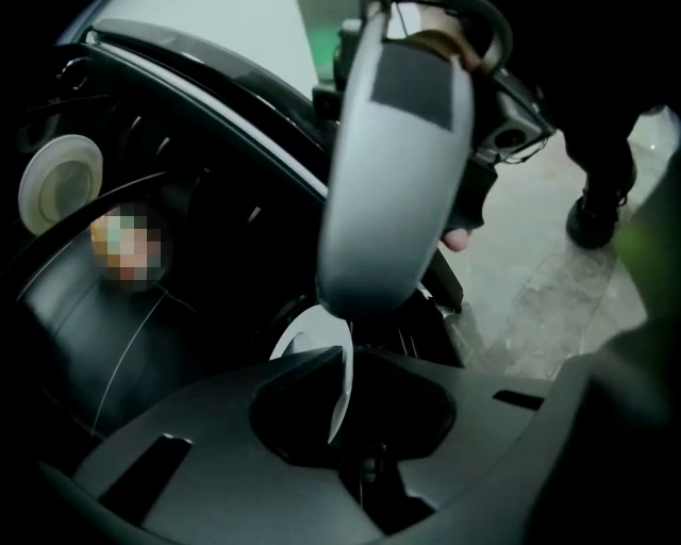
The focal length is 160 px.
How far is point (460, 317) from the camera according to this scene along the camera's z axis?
274 millimetres

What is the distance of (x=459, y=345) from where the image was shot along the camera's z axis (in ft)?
0.811

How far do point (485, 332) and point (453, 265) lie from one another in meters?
0.176

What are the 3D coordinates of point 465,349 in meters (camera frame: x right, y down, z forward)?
(0.223, 0.141, 0.234)

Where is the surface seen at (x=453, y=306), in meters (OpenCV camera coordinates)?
(0.218, 0.066, 0.276)

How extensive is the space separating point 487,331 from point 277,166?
391 mm

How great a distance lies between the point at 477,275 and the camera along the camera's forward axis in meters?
0.290

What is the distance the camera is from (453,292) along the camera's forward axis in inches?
10.26

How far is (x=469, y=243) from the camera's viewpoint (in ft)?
1.118

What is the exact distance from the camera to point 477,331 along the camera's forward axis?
9.28 inches

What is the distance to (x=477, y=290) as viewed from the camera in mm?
275

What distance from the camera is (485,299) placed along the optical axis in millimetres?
252

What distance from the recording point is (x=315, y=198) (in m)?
0.144

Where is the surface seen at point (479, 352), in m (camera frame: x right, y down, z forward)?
(0.239, 0.141, 0.213)
